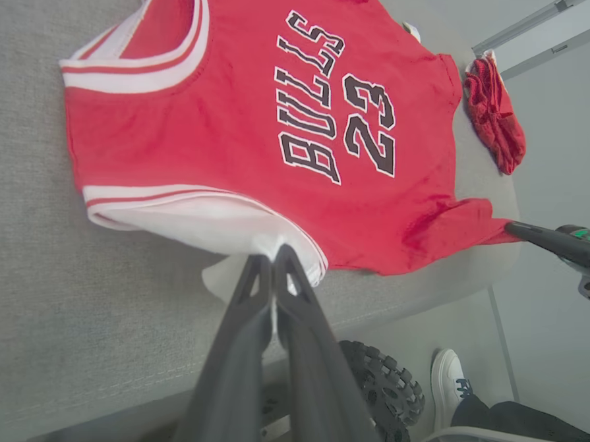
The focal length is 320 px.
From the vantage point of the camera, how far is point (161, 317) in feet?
0.58

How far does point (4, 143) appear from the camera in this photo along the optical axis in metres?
0.14

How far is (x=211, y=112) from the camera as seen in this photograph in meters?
0.21

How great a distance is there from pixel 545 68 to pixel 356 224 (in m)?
1.09

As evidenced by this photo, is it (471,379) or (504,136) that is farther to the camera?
(471,379)

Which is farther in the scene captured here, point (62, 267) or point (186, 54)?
point (186, 54)

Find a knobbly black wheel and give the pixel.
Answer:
(385, 386)

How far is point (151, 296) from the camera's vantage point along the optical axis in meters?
0.17

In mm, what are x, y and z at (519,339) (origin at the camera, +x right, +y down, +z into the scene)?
(809, 429, 1159)

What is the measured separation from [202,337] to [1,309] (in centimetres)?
9.9

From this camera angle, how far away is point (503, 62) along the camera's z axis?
106.4 centimetres

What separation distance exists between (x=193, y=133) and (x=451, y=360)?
104.1 centimetres

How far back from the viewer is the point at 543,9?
3.103ft

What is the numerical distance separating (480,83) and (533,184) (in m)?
0.70

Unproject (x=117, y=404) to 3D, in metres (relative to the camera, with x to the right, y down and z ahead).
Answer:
(-0.091, 0.095, 0.157)

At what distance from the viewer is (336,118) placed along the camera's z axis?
0.29 meters

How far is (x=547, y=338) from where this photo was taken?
1.10 metres

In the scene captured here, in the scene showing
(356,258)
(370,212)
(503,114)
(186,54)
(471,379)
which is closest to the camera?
(186,54)

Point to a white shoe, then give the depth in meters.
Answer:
(448, 379), 0.937 meters
